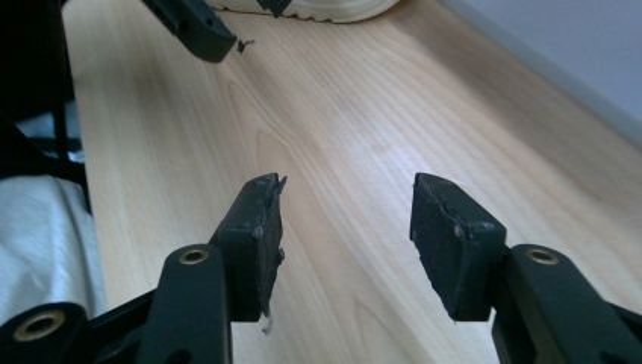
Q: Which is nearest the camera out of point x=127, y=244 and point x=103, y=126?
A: point x=127, y=244
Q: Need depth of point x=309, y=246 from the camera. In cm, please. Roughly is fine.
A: 18
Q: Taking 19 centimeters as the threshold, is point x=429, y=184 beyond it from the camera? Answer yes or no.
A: No
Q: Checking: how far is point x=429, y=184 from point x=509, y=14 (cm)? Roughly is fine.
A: 19
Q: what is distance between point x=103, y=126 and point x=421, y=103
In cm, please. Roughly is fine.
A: 25
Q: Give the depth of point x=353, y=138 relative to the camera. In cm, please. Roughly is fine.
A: 21
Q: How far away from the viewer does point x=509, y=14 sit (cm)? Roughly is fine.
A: 21
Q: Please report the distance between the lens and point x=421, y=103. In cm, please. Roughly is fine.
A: 21
